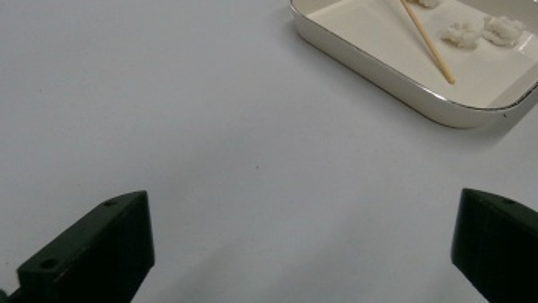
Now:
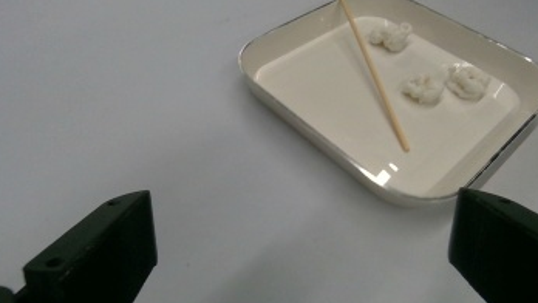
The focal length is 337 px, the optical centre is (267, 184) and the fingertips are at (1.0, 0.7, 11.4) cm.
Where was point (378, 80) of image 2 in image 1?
[420, 26]
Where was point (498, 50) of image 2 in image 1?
[528, 2]
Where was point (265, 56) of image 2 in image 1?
[314, 4]
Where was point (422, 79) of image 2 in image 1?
[461, 25]
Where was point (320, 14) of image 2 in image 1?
out of view
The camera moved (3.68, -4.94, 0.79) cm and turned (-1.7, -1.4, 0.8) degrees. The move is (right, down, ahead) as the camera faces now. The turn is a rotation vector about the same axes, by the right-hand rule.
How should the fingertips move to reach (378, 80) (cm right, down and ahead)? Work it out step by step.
Match in image 1: (420, 26)
Lens distortion: small
With the camera's turn undone = (420, 26) rotated by (1.7, 1.4, -0.8) degrees = (430, 9)
Parallax in y = 9 - 80 = -71 px
Pixels from centre = 9 - 184 = -175 px
Depth = (focal length * move down - pixels from centre * move ahead) / parallax = (337 * (-4.94) - (-175) * 0.79) / (-71) = (-1664.78 - (-138.25)) / (-71) = -1526.53 / (-71) = 21.5 cm
Right of the camera = (x - centre x) * depth / focal length = (378 - 267) * 21.5 / 337 = 7.1 cm
Down from the camera = (y - centre y) * depth / focal length = (80 - 184) * 21.5 / 337 = -6.6 cm
Offset = (right, down, depth) - fingertips = (7.1, -6.6, 21.5) - (1.0, 0.7, 11.4) = (6.1, -7.3, 10.1) cm
Between the fingers? no
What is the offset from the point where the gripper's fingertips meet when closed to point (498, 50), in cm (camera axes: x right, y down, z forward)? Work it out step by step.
Match in image 1: (528, 2)
Lens distortion: small
With the camera's turn undone = (528, 2) rotated by (1.7, 1.4, -0.8) degrees = (543, -19)
Parallax in y = -19 - 50 = -69 px
Pixels from centre = -19 - 184 = -203 px
Depth = (focal length * move down - pixels from centre * move ahead) / parallax = (337 * (-4.94) - (-203) * 0.79) / (-69) = (-1664.78 - (-160.37)) / (-69) = -1504.41 / (-69) = 21.8 cm
Right of the camera = (x - centre x) * depth / focal length = (498 - 267) * 21.8 / 337 = 14.9 cm
Down from the camera = (y - centre y) * depth / focal length = (50 - 184) * 21.8 / 337 = -8.7 cm
Offset = (right, down, depth) - fingertips = (14.9, -8.7, 21.8) - (1.0, 0.7, 11.4) = (13.9, -9.4, 10.4) cm
Between the fingers? no
